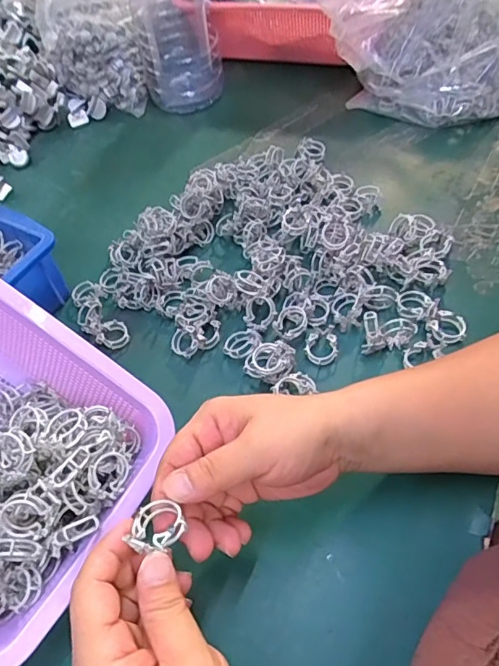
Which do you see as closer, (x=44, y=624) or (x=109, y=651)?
(x=109, y=651)

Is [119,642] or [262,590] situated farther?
[262,590]

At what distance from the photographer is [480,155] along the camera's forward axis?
0.566 m

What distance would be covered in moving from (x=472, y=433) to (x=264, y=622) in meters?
0.170

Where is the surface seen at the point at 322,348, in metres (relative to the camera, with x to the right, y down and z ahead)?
(0.060, 0.015, 0.417)

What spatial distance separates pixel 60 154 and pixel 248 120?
0.807 ft

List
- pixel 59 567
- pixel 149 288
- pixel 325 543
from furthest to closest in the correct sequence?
pixel 149 288 → pixel 325 543 → pixel 59 567

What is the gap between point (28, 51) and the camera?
27.29 inches

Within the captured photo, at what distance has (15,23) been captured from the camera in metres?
0.708

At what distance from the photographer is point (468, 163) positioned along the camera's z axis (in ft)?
1.835

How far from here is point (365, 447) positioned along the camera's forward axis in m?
0.285

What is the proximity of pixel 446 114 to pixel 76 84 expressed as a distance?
0.462 m

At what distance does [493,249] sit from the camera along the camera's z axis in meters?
0.473

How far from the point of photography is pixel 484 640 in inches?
9.96

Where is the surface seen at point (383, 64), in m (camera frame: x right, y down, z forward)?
(0.149, -0.300, 0.598)

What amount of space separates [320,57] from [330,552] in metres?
0.634

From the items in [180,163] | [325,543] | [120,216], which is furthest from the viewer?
[180,163]

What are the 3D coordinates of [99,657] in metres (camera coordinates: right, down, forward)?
(-0.063, 0.137, 0.192)

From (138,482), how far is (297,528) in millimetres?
112

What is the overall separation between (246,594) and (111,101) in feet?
2.070

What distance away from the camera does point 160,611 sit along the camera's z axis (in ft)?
0.702

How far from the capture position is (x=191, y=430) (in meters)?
0.272

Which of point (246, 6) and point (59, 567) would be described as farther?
point (246, 6)
